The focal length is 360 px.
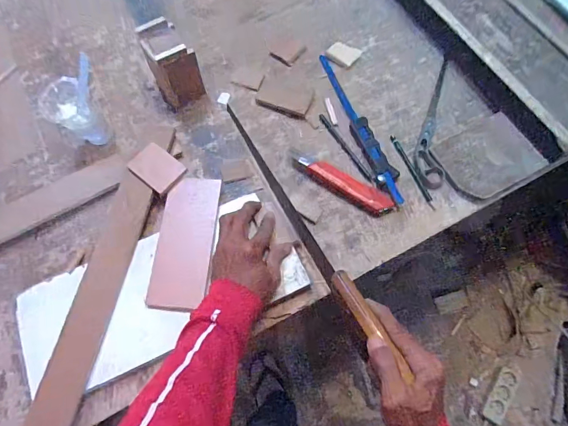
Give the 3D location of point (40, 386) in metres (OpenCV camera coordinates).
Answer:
(-0.292, 0.208, 0.426)

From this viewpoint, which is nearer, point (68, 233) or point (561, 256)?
point (68, 233)

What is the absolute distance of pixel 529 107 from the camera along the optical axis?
20.74 inches

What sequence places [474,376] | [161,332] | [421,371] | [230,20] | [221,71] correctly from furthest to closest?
1. [474,376]
2. [230,20]
3. [221,71]
4. [161,332]
5. [421,371]

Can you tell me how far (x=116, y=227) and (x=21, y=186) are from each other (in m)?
0.193

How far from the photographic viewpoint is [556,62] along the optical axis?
1.969ft

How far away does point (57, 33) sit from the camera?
2.224 ft

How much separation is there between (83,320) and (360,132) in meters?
0.478

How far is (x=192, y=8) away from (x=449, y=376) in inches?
49.51

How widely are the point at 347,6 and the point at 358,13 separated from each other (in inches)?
1.10

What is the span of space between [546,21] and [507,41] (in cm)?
10.2

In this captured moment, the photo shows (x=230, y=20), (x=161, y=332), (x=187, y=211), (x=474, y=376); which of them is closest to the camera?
(x=161, y=332)

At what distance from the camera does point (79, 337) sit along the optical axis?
17.68 inches

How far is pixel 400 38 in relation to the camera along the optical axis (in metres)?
0.659

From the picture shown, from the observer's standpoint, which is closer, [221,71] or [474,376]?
[221,71]

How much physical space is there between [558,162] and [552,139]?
0.125 feet

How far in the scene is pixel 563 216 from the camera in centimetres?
115.1

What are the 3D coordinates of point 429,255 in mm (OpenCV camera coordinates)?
(513, 150, 1254)

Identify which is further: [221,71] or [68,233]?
[221,71]

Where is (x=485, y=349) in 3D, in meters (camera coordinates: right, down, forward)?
(0.649, 0.439, 1.147)

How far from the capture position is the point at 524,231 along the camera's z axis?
123.7 centimetres

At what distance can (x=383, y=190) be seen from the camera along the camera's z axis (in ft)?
1.731

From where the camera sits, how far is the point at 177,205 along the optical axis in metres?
0.505
